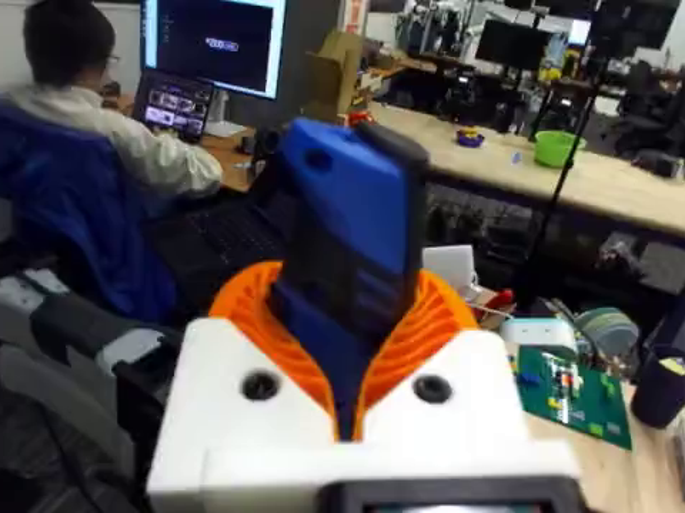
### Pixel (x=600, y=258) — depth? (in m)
2.57 m.

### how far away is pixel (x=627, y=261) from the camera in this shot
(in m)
2.55 m.

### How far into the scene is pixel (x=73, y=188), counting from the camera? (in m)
1.42 m.

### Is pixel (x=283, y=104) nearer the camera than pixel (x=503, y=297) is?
No.

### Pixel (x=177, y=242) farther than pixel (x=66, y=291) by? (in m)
0.56 m.

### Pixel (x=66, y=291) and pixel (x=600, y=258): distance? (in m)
2.57 m.

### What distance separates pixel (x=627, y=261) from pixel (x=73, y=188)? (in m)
2.40 m.

